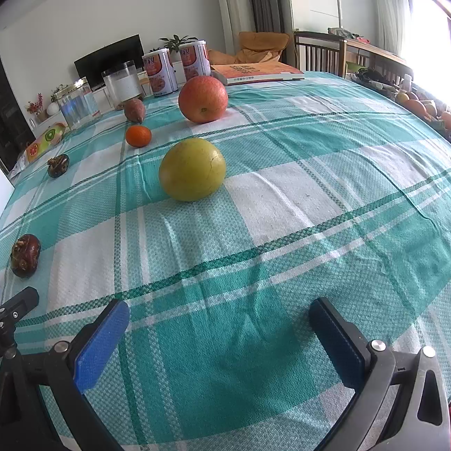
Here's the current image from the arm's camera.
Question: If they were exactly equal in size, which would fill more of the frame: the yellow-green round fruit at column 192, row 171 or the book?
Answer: The yellow-green round fruit.

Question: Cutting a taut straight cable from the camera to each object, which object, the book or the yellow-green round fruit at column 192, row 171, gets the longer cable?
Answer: The book.

